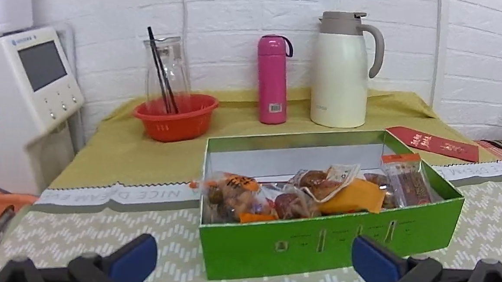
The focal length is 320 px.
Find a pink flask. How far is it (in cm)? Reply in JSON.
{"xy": [272, 46], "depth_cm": 66.9}
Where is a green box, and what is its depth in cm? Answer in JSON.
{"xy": [315, 244], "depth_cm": 29.3}
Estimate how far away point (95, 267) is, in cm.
8.4
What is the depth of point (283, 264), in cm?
30.0
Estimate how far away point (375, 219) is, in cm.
28.8
